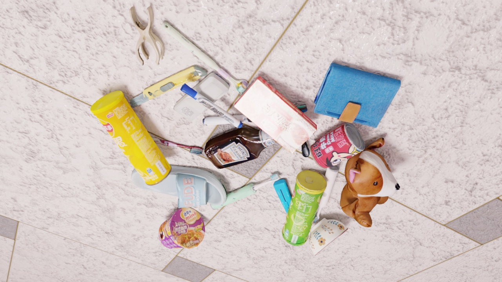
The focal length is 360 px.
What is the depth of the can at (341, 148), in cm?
74.2
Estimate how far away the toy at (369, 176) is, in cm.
77.6
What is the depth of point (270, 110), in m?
0.686
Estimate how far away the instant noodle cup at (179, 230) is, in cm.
101.0
